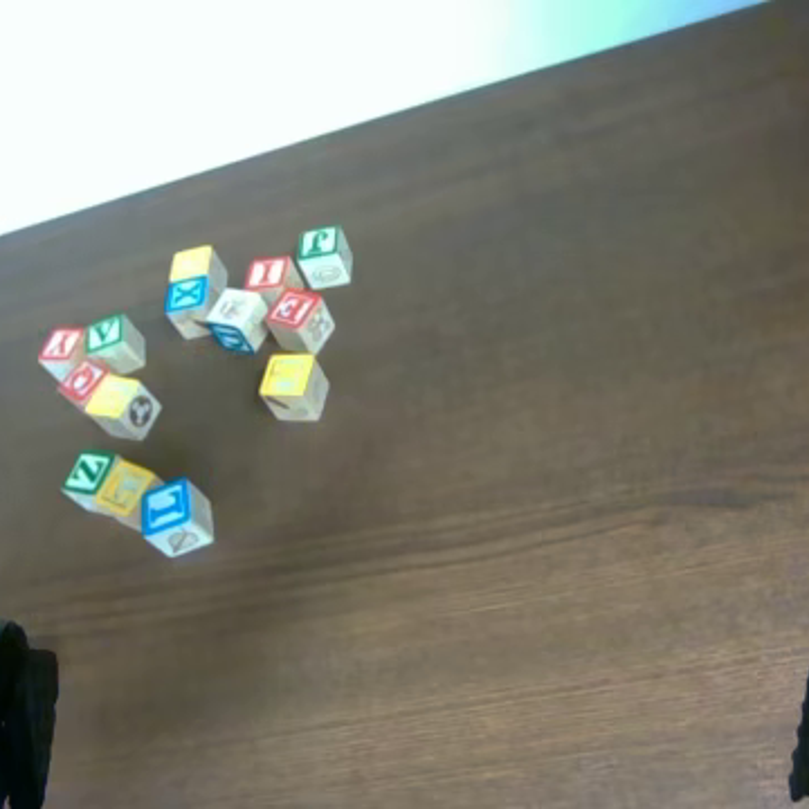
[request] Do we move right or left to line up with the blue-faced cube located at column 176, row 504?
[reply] Left.
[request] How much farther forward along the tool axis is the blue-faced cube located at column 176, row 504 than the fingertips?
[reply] ~28.4 cm.
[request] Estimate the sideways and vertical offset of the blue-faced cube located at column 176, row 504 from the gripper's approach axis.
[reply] Left 12.6 cm and down 15.6 cm.
